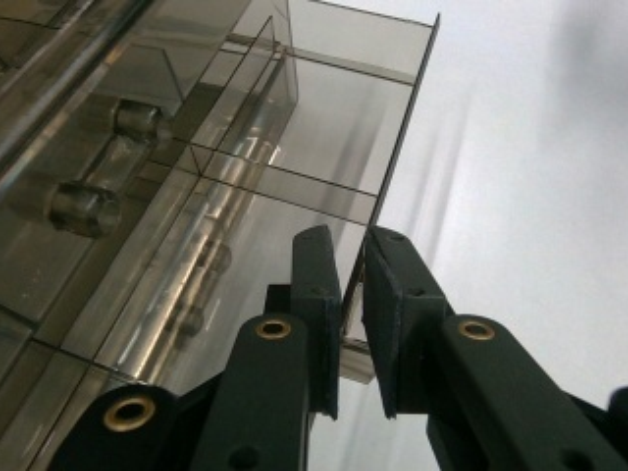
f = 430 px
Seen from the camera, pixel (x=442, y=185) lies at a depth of 7.8 in.
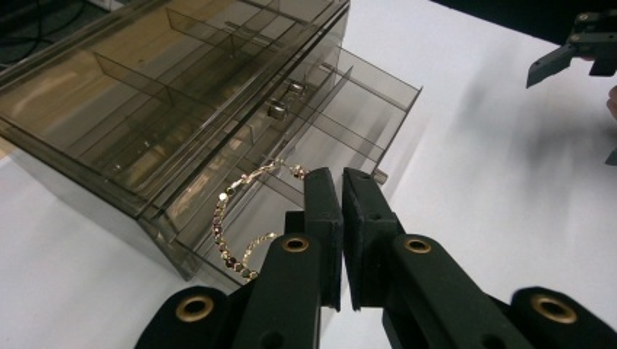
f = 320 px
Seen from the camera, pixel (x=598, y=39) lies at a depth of 10.4 in.
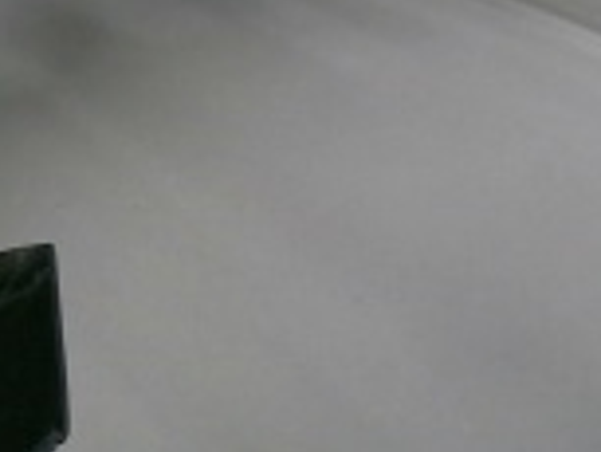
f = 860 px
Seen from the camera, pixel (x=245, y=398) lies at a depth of 7.4 in.
